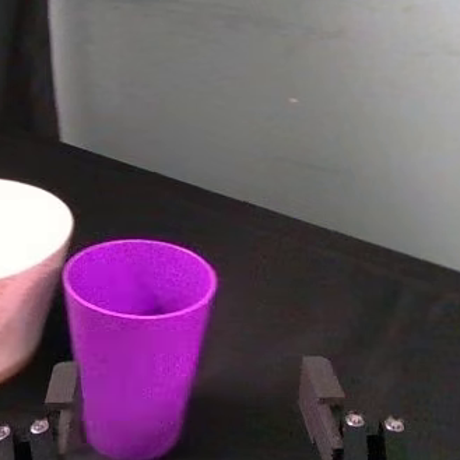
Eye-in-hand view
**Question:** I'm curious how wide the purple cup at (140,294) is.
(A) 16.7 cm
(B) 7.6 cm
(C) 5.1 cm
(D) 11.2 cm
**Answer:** C

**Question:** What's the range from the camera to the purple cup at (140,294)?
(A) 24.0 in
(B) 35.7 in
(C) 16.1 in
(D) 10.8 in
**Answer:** D

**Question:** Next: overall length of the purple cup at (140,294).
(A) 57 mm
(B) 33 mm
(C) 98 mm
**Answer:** C

